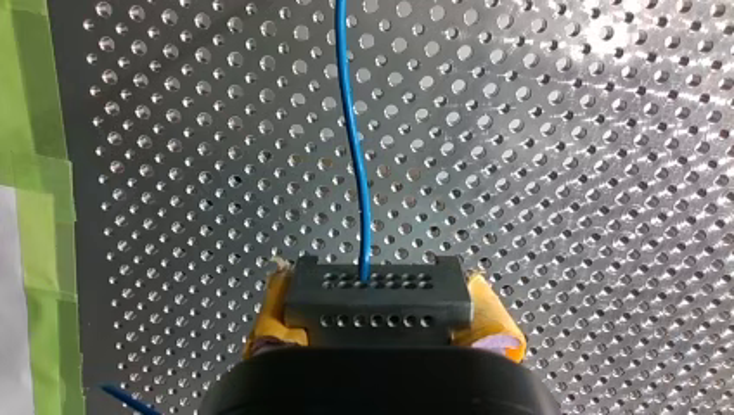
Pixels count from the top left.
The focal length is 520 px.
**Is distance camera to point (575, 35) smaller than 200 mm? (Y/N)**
N

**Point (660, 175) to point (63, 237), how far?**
416 mm

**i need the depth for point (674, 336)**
392 mm

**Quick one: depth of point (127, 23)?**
318 mm

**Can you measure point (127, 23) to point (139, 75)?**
31 mm

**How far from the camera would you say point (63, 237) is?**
378 mm

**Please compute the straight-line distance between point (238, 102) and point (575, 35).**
211 mm

